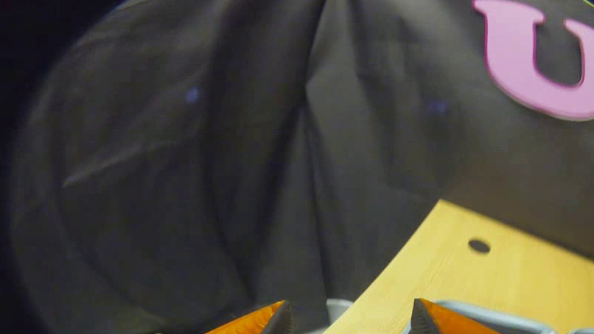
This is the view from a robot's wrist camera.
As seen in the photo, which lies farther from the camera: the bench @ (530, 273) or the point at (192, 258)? The point at (192, 258) is more distant.
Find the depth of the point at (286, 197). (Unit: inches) I'd estimate 27.4 inches.
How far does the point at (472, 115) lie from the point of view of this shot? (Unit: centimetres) Around 36.6 centimetres.
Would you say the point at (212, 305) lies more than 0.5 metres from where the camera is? Yes
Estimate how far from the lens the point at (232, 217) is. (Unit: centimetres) The camera is 67.6 centimetres from the point at (232, 217).
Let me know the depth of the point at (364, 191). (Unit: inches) Looks like 25.5 inches.
